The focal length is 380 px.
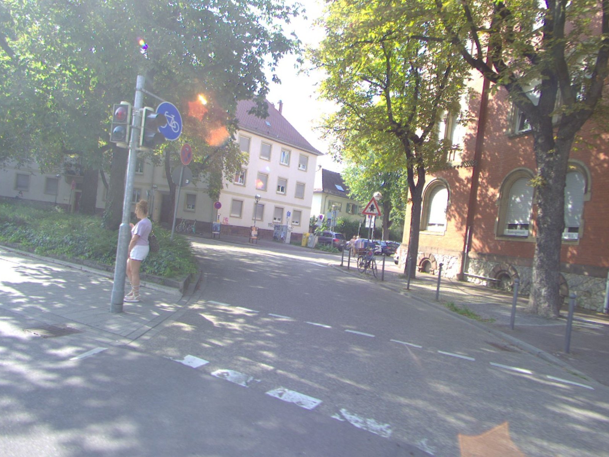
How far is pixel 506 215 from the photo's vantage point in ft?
51.1

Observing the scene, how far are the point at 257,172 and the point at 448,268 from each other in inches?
965

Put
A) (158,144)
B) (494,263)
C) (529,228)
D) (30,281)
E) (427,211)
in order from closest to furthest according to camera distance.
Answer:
1. (158,144)
2. (30,281)
3. (529,228)
4. (494,263)
5. (427,211)

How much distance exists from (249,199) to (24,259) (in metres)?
29.0

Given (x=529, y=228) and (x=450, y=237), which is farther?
(x=450, y=237)

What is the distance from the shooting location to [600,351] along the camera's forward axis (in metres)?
6.51

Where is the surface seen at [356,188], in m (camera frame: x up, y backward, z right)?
(4.84, -48.04, 6.57)

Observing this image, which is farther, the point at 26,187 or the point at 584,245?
the point at 26,187

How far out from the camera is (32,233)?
10338 millimetres

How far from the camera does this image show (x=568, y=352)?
20.5 ft

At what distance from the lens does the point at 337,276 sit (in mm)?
14137

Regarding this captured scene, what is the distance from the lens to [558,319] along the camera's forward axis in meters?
9.06

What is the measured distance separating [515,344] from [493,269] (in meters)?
9.69

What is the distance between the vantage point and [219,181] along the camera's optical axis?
1219 inches

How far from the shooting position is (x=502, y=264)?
49.4ft

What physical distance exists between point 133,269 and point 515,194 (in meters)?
14.8

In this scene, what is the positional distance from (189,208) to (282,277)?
90.3 ft

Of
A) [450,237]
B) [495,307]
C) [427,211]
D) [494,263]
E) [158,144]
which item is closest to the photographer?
[158,144]

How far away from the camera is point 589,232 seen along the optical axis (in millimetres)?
11988

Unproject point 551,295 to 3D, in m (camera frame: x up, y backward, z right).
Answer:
(-1.59, -9.26, 6.07)

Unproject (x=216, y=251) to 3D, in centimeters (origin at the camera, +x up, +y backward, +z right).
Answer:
(-108, -1804, -424)

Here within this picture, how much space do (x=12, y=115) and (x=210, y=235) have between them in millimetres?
24462

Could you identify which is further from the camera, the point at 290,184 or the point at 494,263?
the point at 290,184
